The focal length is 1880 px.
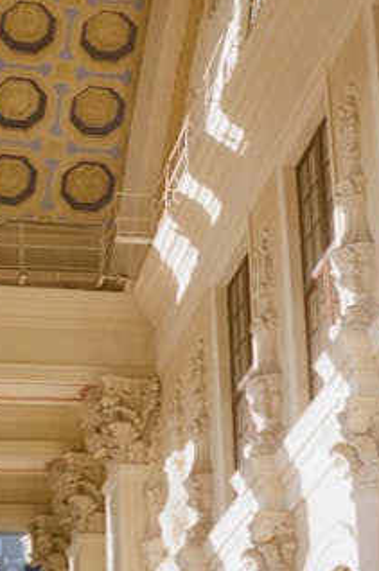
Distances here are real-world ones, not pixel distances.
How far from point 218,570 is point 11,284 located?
16.8ft

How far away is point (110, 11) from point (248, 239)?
519 cm

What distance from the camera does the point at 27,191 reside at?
22259mm

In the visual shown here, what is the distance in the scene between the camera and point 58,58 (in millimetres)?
21502

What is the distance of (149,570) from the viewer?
2049cm

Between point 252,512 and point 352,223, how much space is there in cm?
347

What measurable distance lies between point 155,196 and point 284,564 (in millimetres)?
6994

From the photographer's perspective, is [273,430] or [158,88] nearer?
[273,430]

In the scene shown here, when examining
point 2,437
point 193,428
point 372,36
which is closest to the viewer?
point 372,36

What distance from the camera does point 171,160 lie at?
20.1m

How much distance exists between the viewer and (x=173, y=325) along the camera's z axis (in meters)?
20.1

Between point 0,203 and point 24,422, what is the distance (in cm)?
263

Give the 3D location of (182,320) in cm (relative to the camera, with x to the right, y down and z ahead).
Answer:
(-7, 36, 1969)

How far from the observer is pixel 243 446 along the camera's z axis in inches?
675

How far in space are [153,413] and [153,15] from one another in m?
4.45

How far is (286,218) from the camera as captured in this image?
626 inches

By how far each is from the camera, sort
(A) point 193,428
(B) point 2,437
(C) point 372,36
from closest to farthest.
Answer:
(C) point 372,36 < (A) point 193,428 < (B) point 2,437

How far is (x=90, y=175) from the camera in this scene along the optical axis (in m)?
22.3

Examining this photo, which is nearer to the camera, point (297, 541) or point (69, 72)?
point (297, 541)

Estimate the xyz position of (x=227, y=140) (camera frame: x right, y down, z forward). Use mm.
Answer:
(343, -1316, 17075)

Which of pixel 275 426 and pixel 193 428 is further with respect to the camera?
pixel 193 428

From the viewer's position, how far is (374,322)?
13.3 meters

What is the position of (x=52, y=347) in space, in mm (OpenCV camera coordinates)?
(-1524, 689, 21117)
